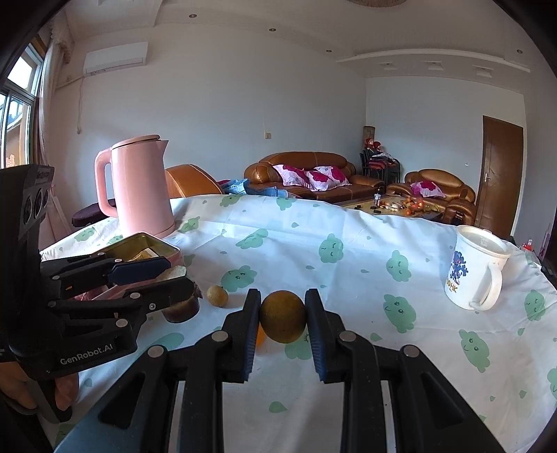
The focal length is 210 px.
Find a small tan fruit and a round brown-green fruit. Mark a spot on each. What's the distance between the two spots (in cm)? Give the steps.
Small tan fruit: pixel (217, 294), depth ≈ 23.5 cm
Round brown-green fruit: pixel (283, 310), depth ≈ 10.4 cm
Offset in the image plane ≈ 8.0 cm
Depth offset = 23.5 − 10.4 = 13.1 cm
Distance = √(offset in the image plane² + depth offset²) = √(8.0² + 13.1²) = 15.3 cm
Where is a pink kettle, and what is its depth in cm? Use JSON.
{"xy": [142, 209], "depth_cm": 37.8}
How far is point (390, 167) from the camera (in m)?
3.475
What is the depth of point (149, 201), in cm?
38.4
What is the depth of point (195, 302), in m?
0.161
